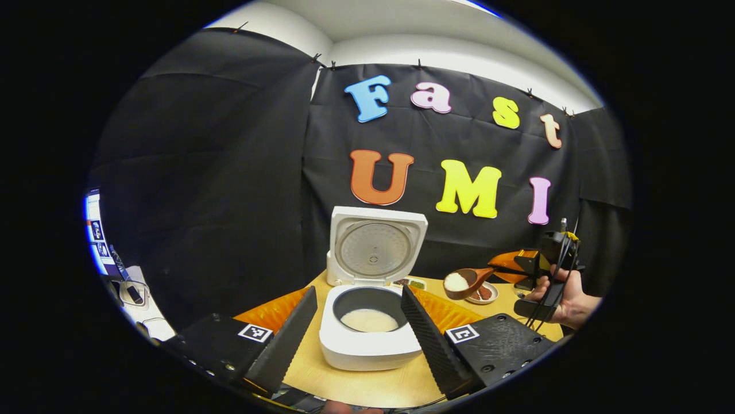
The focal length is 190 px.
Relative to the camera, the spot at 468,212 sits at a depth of 80cm.
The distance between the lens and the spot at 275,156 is 72cm.
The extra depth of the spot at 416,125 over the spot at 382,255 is 34cm.
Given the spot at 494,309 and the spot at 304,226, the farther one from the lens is the spot at 304,226.
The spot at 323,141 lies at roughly 86cm from the camera.
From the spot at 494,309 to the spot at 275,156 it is 117cm.
